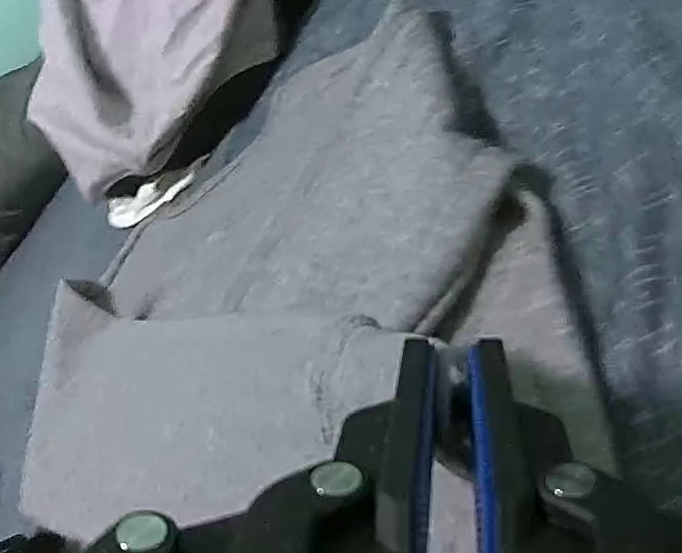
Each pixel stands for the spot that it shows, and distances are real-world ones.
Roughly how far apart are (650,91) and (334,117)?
0.20 meters

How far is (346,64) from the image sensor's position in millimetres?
403

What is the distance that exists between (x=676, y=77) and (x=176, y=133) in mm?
437

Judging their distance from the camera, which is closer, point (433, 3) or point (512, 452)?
point (512, 452)

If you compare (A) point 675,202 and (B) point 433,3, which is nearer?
(A) point 675,202

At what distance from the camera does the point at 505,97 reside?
0.29m

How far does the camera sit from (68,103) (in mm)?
613

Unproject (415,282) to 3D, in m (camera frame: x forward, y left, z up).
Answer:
(0.237, -0.028, -0.002)

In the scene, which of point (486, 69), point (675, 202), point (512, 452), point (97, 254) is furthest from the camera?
point (97, 254)

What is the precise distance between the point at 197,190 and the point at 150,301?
0.10 m

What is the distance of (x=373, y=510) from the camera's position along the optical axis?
8.3cm

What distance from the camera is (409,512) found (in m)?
0.08

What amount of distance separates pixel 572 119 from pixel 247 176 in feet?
0.85

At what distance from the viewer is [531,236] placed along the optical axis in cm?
22.2

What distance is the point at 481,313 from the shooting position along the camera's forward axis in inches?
9.02

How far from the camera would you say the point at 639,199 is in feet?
0.67

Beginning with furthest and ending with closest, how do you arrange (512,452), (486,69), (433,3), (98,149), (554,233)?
(98,149)
(433,3)
(486,69)
(554,233)
(512,452)

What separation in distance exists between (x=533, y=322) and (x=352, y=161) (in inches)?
6.05

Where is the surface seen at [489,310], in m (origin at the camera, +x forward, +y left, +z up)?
(0.227, -0.054, -0.013)

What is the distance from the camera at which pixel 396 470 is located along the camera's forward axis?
0.09 m

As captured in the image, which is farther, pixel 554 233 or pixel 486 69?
pixel 486 69

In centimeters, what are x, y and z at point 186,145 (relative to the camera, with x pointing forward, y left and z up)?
(56.1, 14.4, 11.6)
